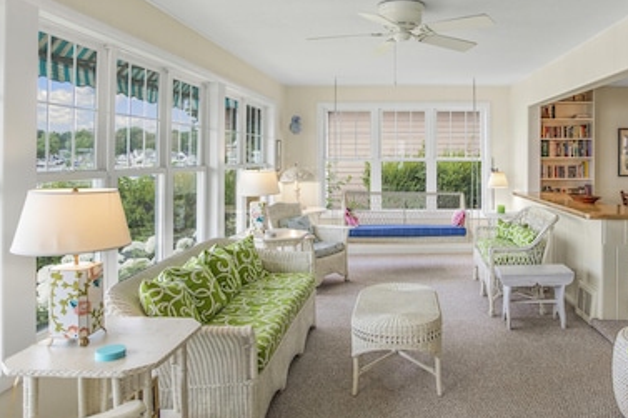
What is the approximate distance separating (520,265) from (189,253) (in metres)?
2.80

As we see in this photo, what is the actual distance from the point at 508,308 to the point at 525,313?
52 centimetres

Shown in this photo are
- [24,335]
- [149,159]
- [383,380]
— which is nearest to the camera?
[24,335]

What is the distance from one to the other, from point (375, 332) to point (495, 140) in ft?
15.8

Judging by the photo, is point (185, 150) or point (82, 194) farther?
point (185, 150)

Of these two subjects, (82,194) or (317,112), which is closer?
(82,194)

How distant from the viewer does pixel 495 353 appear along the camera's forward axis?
3.36 metres

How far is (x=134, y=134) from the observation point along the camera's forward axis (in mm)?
3573

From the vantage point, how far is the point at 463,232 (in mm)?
6141

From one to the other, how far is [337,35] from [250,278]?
7.11 ft

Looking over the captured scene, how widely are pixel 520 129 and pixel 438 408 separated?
4.71 metres

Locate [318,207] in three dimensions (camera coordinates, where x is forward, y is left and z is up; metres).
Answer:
(7.28, -0.13, 0.05)

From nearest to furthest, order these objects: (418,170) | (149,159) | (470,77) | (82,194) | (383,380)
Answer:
(82,194)
(383,380)
(149,159)
(470,77)
(418,170)

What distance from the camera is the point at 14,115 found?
2.34 m

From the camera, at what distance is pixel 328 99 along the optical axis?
7.12 meters

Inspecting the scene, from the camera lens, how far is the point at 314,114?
23.6ft

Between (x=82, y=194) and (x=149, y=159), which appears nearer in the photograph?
(x=82, y=194)

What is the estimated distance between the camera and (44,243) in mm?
1967

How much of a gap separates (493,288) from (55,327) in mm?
3407

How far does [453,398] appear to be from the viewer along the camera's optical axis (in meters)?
2.81

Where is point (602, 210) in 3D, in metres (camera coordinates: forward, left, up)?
(3.85, -2.62, -0.03)

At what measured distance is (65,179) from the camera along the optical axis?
2871 millimetres

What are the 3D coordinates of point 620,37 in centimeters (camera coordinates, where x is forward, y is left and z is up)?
(313, -238, 133)
